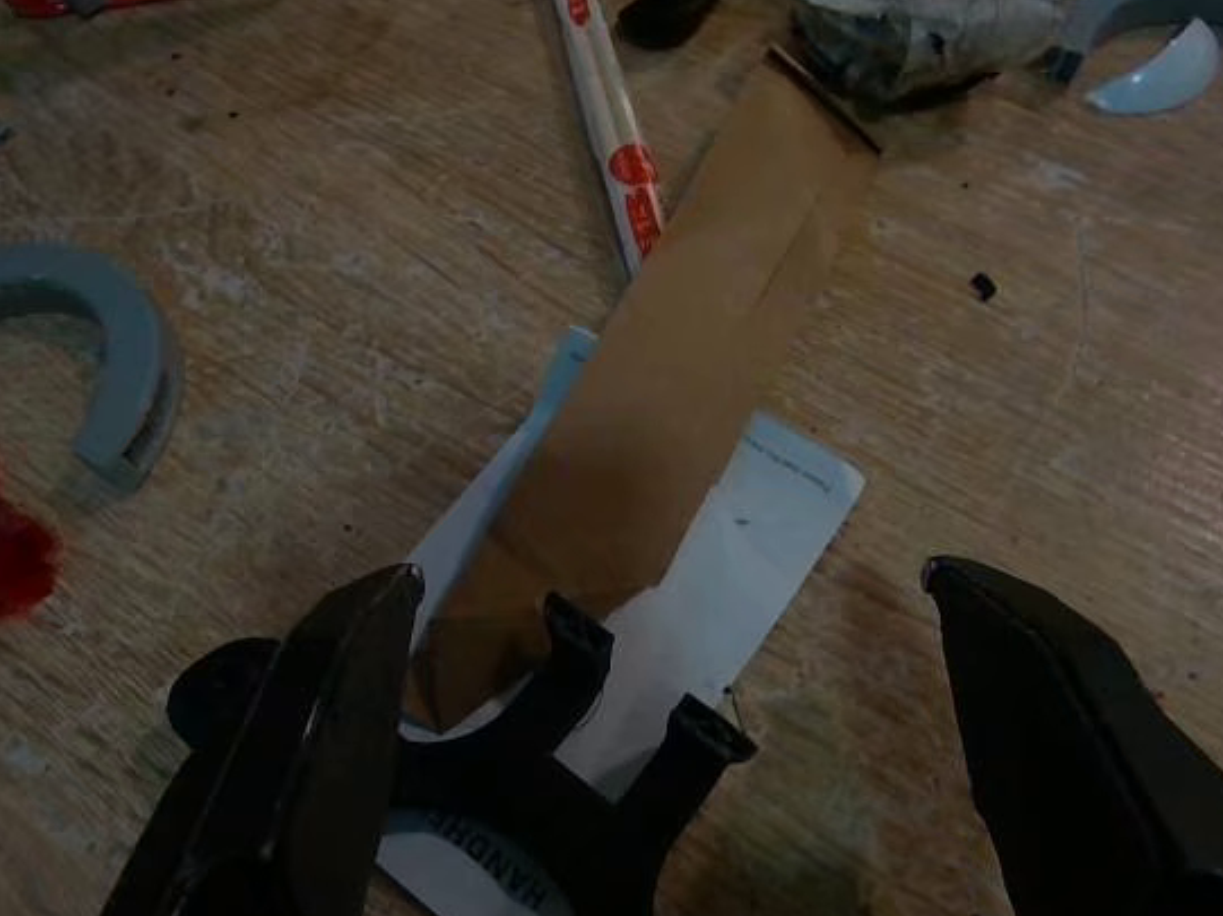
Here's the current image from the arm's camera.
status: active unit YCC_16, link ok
Determine whether the brown paper strip located at [652, 403] is narrower than 1 centimetre. Yes or no? No
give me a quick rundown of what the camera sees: A dim, worn wooden tabletop with a long brown strip lying over white paper, and a narrow wrapped packet with red markings behind it. A grey curved piece is at the left, with a red patch below it, and some wrapped clutter sits at the top right. Black gripper parts fill the bottom of the view.
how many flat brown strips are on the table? There is one flat brown strip.
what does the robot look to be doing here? Possibly picking items off a cluttered table
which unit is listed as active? YCC_16
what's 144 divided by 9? 144 divided by 9 is 16.
